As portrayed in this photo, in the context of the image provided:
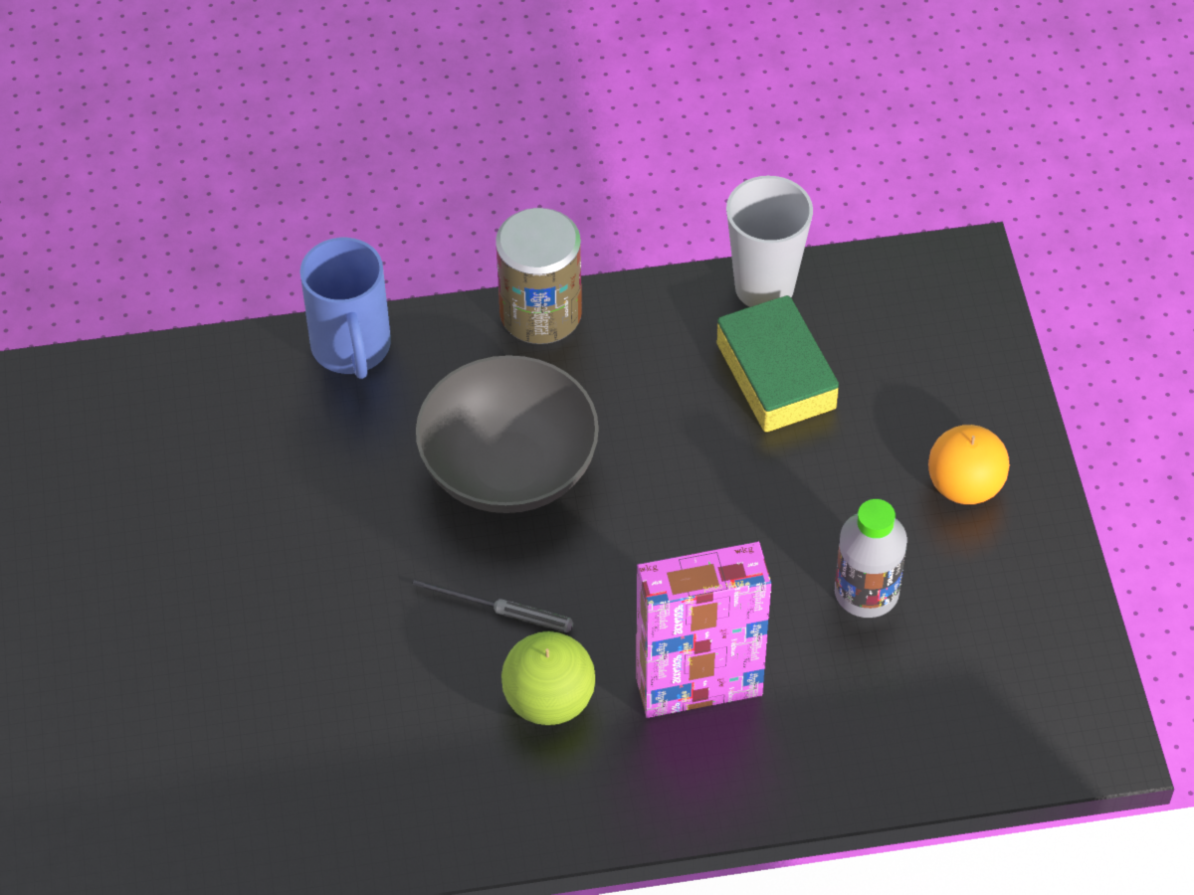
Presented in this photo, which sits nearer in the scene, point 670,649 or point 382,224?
point 670,649

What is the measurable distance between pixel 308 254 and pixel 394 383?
14.1cm

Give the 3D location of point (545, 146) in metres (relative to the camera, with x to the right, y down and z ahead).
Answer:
(-0.063, -0.371, 3.673)

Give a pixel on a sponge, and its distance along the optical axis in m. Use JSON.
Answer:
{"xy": [777, 363], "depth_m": 2.611}

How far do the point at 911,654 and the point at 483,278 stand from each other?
3.949ft

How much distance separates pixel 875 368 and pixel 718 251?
3.104 feet

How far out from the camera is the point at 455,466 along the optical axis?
258.5 centimetres

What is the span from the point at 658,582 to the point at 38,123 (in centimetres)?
164.8

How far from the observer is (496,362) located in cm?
259.9

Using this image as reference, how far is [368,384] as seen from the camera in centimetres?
264.7

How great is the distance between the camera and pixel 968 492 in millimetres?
2531

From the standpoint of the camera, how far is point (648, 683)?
2406 millimetres

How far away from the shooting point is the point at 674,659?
238.3cm

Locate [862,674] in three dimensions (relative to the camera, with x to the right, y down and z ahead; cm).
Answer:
(22.0, 18.9, 247.5)

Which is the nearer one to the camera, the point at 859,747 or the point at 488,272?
the point at 859,747

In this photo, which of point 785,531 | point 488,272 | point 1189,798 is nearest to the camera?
point 785,531

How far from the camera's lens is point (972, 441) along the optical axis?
2.524 metres

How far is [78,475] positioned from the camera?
259.3 cm

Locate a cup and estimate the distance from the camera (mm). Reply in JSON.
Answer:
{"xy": [767, 237], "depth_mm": 2689}
